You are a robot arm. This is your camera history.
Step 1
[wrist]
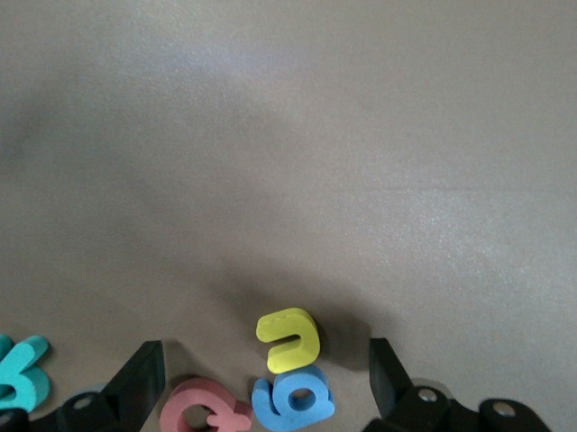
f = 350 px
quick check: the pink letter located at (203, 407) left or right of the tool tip left
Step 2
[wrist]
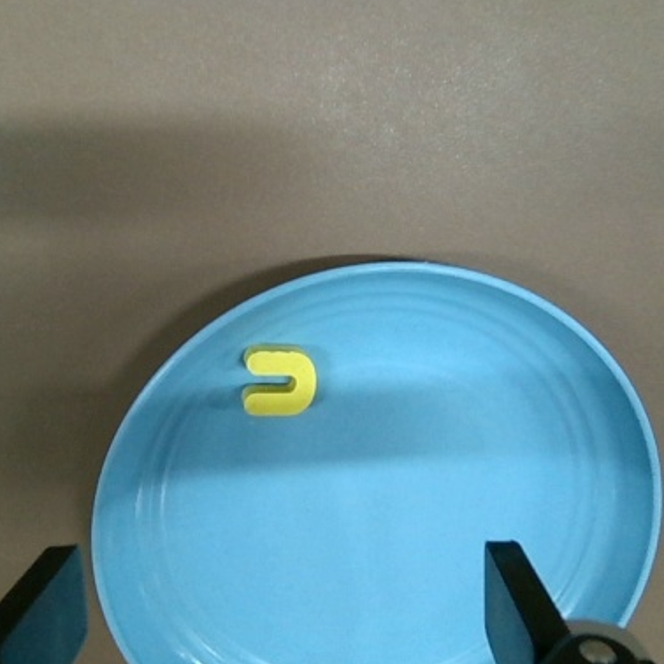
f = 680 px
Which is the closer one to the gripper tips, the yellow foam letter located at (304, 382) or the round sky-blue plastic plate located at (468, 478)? the yellow foam letter
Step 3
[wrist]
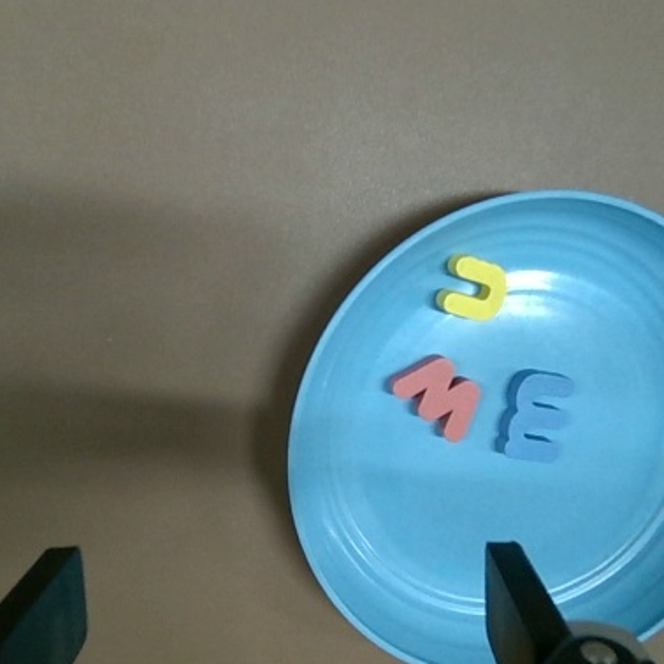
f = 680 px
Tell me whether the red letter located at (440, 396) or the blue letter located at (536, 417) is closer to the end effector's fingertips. the red letter
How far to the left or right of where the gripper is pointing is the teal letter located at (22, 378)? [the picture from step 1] 4.1 inches left
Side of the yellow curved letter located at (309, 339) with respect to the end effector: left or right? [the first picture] right
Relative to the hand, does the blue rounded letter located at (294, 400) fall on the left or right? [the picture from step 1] right
